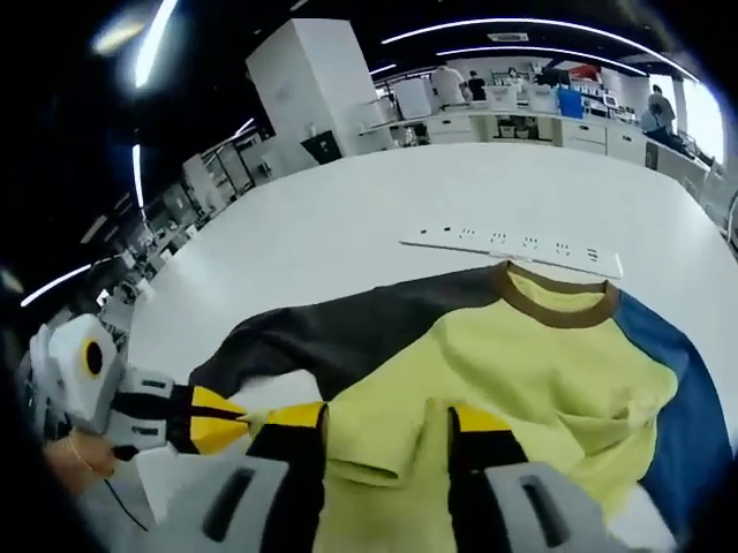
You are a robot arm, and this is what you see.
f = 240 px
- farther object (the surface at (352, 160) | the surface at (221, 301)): surface at (352, 160)
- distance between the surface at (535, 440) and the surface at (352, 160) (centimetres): 107
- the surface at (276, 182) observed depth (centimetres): 125
